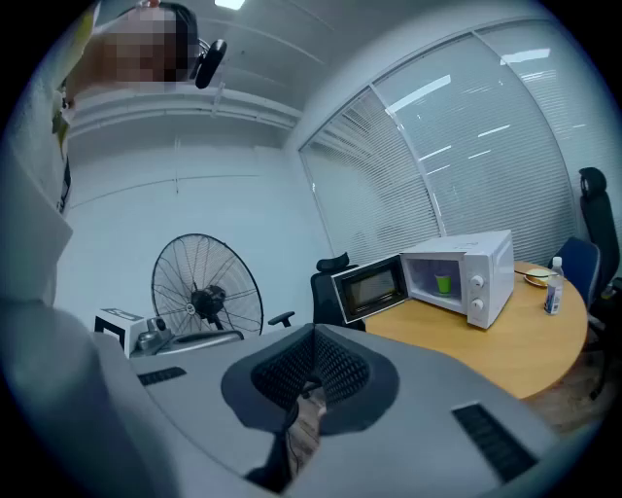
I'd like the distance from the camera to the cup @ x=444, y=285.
Around 490 mm.
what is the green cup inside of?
the open microwave
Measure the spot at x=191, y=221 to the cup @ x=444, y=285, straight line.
I get 1805 mm.
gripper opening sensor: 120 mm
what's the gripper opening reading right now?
120 mm
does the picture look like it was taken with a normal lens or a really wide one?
it looks like a very wide fisheye lens, with curved lines and dark corners.
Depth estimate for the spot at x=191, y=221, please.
The depth is 1088 mm.
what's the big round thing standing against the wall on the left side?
it's a large black fan with a wire cage.
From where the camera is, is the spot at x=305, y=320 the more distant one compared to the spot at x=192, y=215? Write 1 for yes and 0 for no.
1
